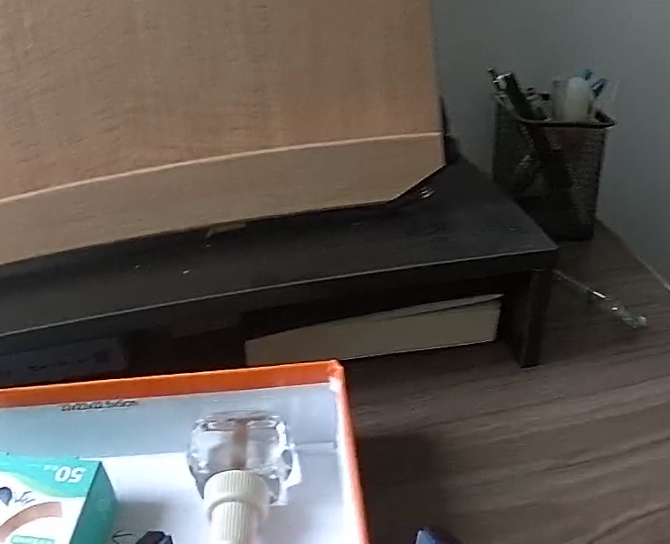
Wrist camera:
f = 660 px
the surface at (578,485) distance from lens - 11.5 in.
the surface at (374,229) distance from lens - 13.8 in.
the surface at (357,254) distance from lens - 13.0 in.
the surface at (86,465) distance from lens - 10.5 in.
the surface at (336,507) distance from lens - 11.1 in.
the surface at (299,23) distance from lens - 13.3 in.
